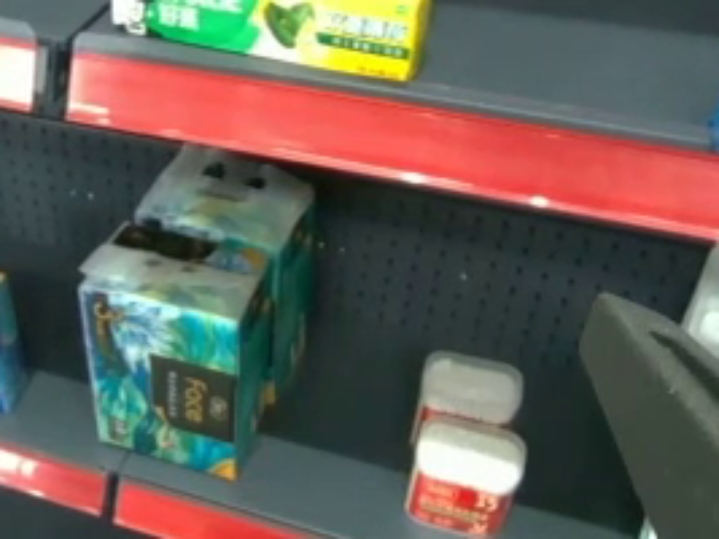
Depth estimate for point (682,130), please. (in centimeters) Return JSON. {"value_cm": 47.6}
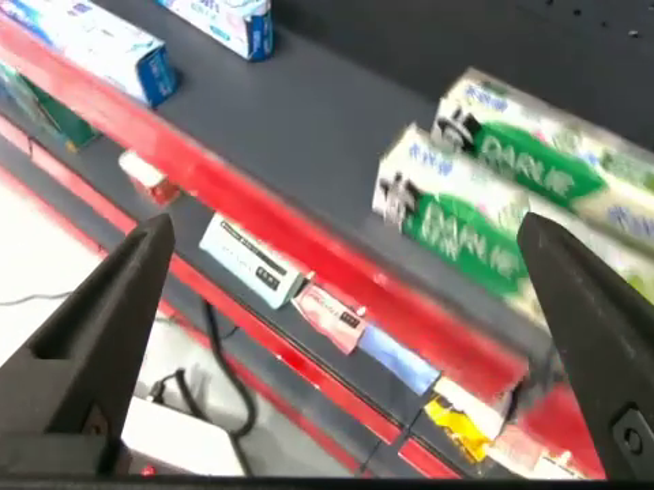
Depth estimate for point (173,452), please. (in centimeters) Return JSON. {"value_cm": 84.2}
